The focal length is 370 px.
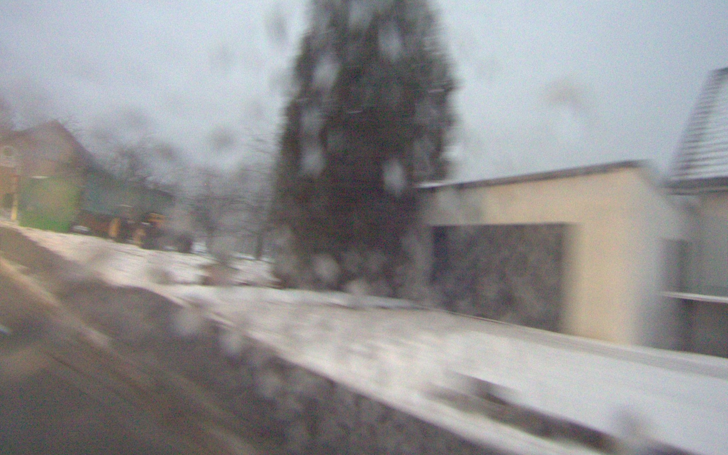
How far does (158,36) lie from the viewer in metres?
1.02

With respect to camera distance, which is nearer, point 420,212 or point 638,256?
point 638,256

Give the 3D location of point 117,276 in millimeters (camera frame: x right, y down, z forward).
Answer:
(-4998, 748, 7536)

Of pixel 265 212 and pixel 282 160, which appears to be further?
pixel 265 212

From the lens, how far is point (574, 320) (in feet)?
23.2

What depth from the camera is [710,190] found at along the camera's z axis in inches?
325

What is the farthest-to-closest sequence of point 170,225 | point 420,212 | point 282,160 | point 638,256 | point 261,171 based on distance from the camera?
point 261,171 > point 170,225 > point 420,212 > point 282,160 > point 638,256

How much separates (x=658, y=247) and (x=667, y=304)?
3.94 ft

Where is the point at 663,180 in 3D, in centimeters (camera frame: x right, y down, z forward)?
(546, -101, 687)

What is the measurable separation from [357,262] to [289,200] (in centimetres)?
215

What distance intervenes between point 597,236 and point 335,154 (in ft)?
18.0

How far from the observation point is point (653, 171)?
21.5 feet

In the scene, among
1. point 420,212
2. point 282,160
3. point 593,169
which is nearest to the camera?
point 593,169

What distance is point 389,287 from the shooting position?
9.64m

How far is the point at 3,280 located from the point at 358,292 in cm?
667

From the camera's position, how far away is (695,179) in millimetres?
8426

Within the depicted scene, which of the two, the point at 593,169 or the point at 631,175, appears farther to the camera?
the point at 593,169

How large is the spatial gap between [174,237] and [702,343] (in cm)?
1484

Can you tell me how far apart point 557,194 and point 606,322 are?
249cm

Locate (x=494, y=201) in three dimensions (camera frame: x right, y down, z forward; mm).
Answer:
(2992, -812, 8677)

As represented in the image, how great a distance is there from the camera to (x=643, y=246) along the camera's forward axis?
6.53 m

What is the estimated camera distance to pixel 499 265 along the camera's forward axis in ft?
28.2

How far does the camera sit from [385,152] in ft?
28.1
